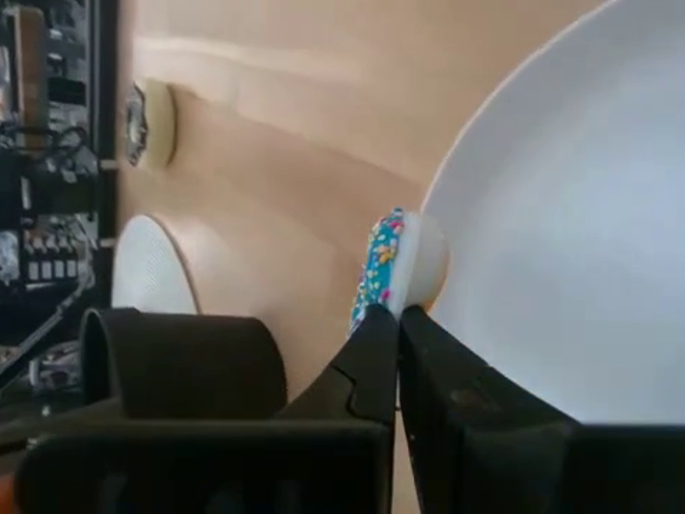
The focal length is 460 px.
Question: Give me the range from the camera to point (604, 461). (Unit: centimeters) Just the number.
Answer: 3.4

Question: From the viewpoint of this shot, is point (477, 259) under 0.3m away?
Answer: yes

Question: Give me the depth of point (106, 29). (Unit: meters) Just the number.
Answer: 0.577

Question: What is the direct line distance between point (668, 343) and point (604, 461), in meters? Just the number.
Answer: 0.106

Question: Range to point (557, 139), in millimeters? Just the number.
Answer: 134

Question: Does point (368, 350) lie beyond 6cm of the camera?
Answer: yes

